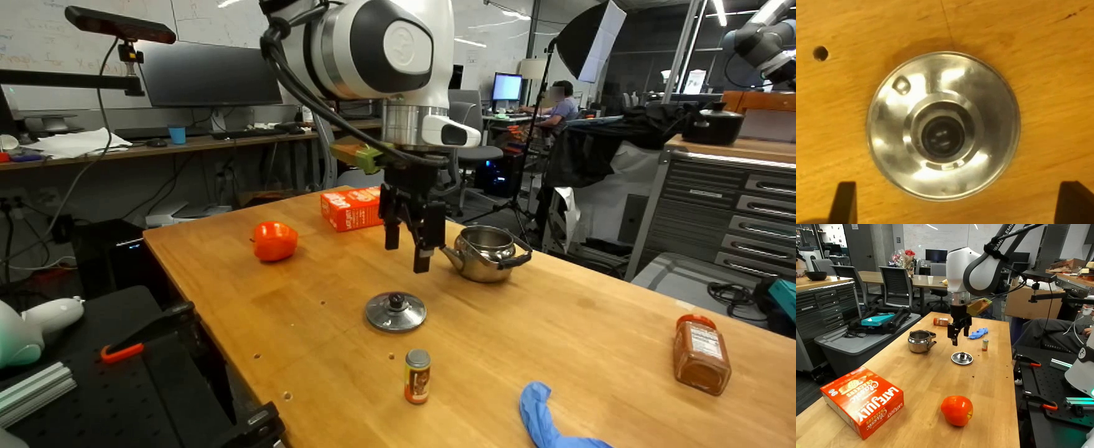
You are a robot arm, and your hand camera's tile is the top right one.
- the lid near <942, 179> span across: 0.095 m.
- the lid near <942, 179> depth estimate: 0.238 m.
